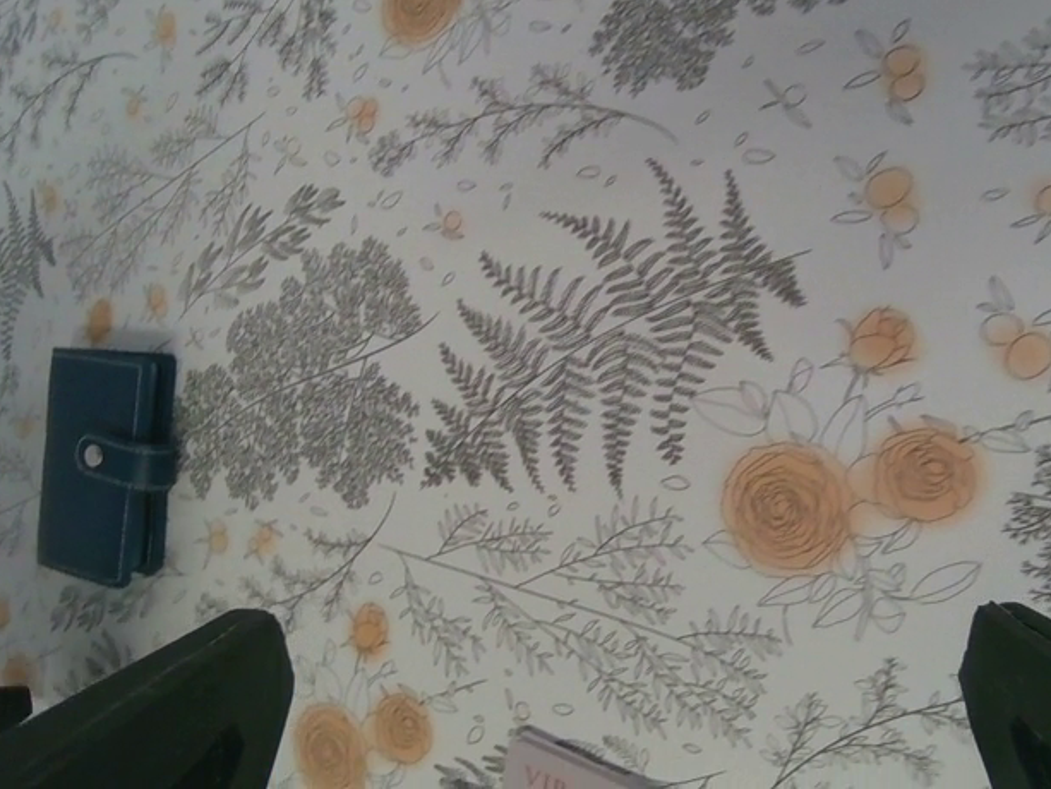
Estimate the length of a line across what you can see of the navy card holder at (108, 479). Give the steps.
True span ≈ 10.7 cm
Edge pixels: (101, 583), (117, 352)
Span in the image = sqrt((117 - 101)^2 + (583 - 352)^2) = 232 px
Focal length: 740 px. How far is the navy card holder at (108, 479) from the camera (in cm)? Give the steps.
Depth = focal length * true span / span in the image = 740 * 10.7 / 232 = 34.1 cm
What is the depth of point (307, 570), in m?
0.304
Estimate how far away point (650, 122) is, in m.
0.246
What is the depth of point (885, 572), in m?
0.212
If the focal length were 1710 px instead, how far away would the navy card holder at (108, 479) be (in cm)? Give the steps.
Depth = focal length * true span / span in the image = 1710 * 10.7 / 232 = 78.9 cm
